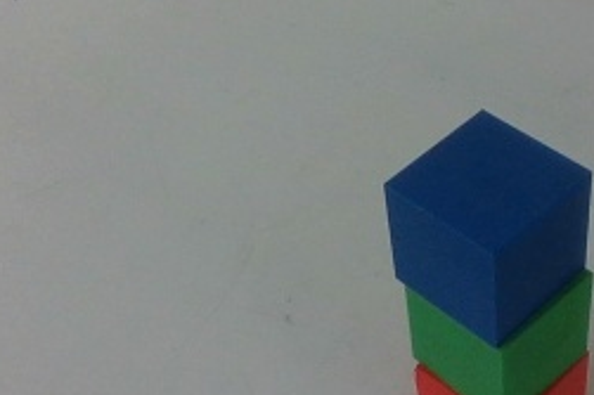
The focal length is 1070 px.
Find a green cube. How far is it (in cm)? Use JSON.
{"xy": [498, 377], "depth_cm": 38.1}
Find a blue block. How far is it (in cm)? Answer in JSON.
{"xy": [488, 202], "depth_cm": 34.3}
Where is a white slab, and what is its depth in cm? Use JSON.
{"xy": [36, 218], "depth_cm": 57.4}
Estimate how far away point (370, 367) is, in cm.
49.2
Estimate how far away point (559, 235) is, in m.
0.353
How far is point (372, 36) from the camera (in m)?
0.649
